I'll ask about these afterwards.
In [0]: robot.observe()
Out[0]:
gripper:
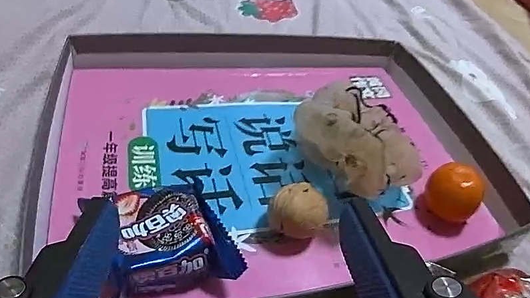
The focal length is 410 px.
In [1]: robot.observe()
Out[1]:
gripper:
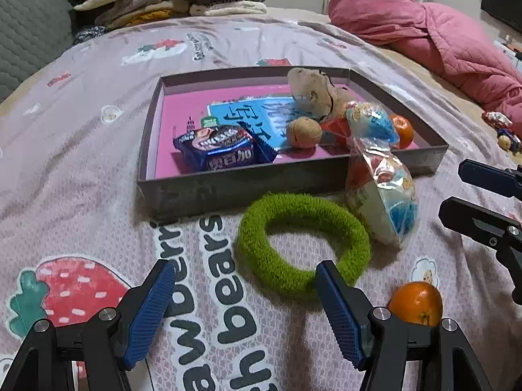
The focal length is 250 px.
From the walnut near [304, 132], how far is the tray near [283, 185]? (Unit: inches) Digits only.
2
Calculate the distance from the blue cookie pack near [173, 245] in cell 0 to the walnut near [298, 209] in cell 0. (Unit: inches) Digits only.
3
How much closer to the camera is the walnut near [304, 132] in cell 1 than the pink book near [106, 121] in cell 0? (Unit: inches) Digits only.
3
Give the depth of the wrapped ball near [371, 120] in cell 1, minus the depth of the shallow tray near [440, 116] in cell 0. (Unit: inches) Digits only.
-5
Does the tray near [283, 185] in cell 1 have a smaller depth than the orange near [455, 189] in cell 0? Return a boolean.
True
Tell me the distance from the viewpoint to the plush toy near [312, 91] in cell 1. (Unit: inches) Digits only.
9
